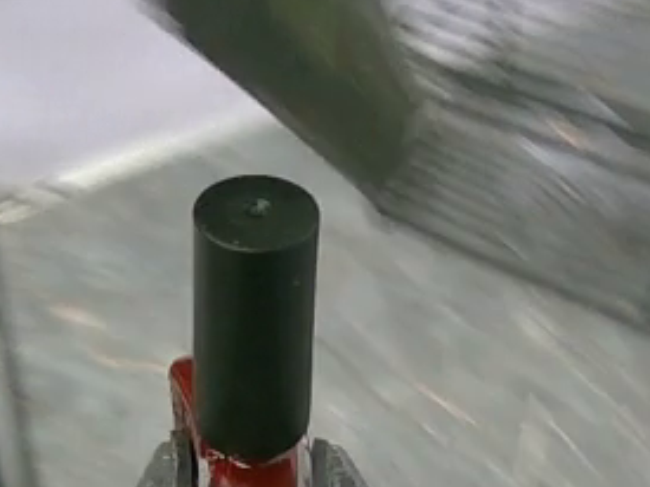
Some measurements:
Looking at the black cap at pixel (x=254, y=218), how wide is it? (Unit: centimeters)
Just about 1.4 centimeters.
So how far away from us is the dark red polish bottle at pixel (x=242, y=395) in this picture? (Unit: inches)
4.5 inches.
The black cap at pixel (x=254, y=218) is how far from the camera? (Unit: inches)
About 4.1 inches.
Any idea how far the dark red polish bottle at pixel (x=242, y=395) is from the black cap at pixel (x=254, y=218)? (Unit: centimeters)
About 2.4 centimeters.
